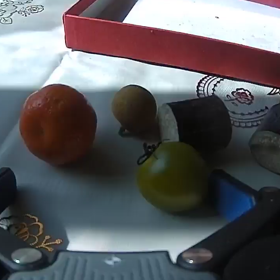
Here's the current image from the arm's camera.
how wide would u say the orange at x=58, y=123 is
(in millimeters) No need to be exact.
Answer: 43 mm
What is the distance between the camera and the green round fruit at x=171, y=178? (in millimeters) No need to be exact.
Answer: 126 mm
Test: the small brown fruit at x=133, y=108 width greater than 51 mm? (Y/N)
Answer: N
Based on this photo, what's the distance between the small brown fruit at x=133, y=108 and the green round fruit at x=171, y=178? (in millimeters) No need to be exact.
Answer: 60 mm
